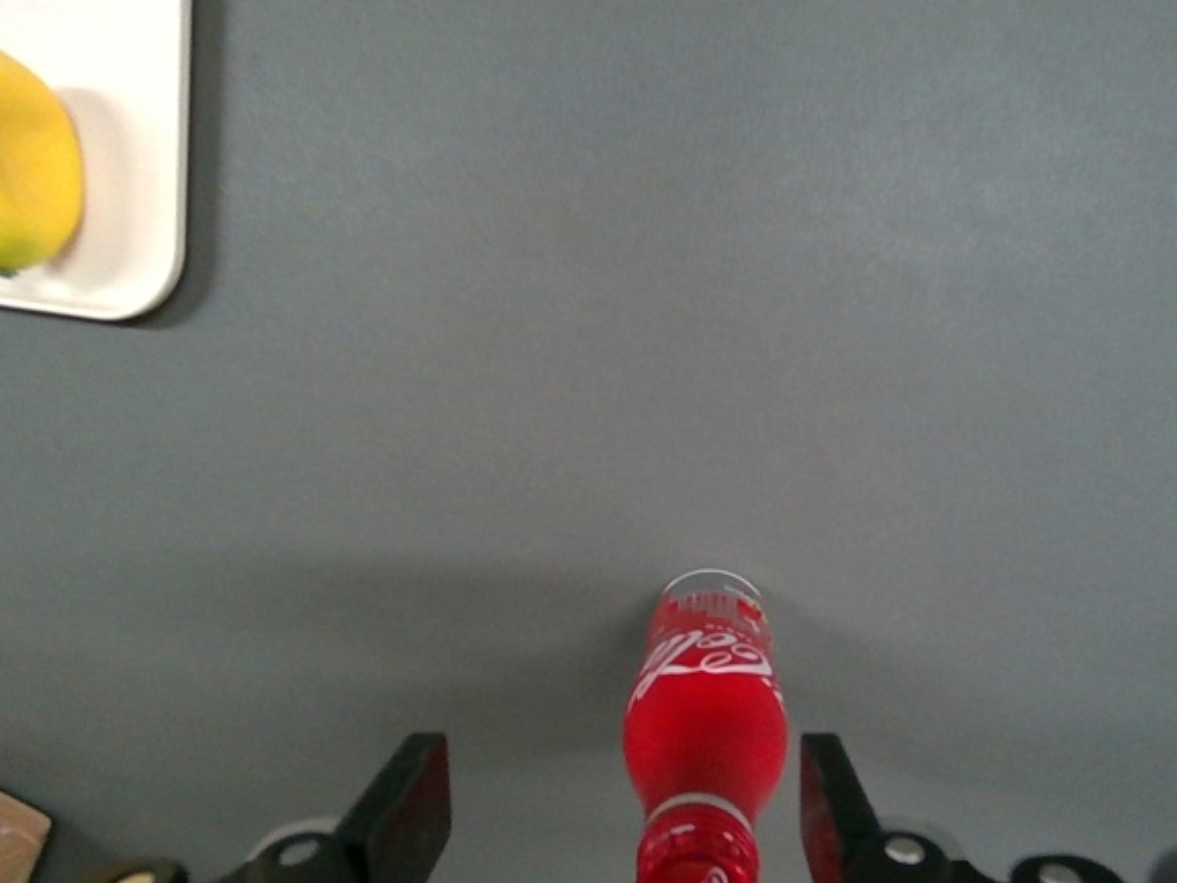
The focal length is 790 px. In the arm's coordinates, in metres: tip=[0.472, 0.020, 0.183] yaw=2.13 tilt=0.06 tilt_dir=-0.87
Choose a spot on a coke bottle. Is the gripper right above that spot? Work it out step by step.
Coke bottle: at (703, 761)
Going straight down, the gripper lands at: (670, 553)
Offset right in the image ≈ 0.016 m
Offset up in the image ≈ -0.021 m
Image right, in the arm's axes = (cos(yaw), sin(yaw)) = (cos(2.13), sin(2.13)) = (-0.531, 0.848)
Image up, in the arm's axes = (-sin(yaw), cos(yaw)) = (-0.848, -0.531)
Move = offset right * image right + offset up * image up = 0.016 * (-0.531, 0.848) + (-0.021) * (-0.848, -0.531) = (0.009, 0.025) m
New position = tip + move = (0.472, 0.020) + (0.009, 0.025) = (0.481, 0.045) m
Length of the move = sqrt(0.009^2 + 0.025^2) = 0.027 m
Lined up (within 0.02 m)? 0.027 >= 0.02, so no
